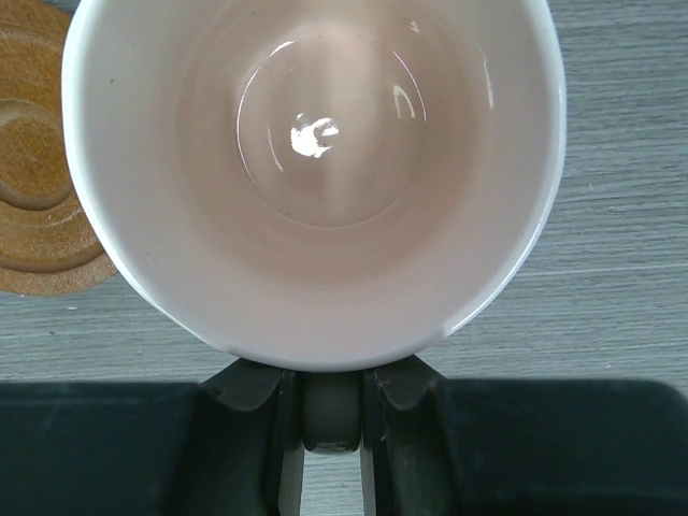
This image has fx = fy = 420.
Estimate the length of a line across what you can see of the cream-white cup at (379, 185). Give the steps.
Physical size: about 9.4 cm
Edge pixels: (74, 185), (557, 185)
Size in the image = 557 - 74 = 483 px
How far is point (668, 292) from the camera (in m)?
0.18
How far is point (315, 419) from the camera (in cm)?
9.4
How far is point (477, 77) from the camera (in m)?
0.10
